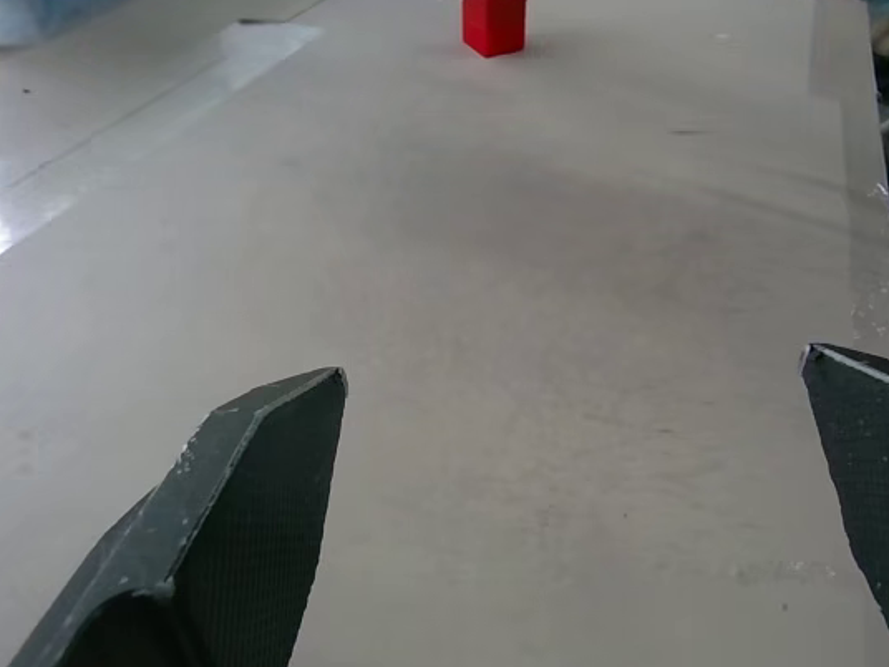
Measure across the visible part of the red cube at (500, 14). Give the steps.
Actual size ≈ 3.7 cm
Edge pixels: (463, 14), (524, 14)
Size in the image = 524 - 463 = 61 px
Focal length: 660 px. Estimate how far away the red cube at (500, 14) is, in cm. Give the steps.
Depth = focal length * actual size / size in the image = 660 * 3.7 / 61 = 40.0 cm
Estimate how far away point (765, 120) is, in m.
0.368
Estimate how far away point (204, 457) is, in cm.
6.8
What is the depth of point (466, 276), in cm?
24.7
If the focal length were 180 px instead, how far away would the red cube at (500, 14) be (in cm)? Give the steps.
Depth = focal length * actual size / size in the image = 180 * 3.7 / 61 = 10.9 cm
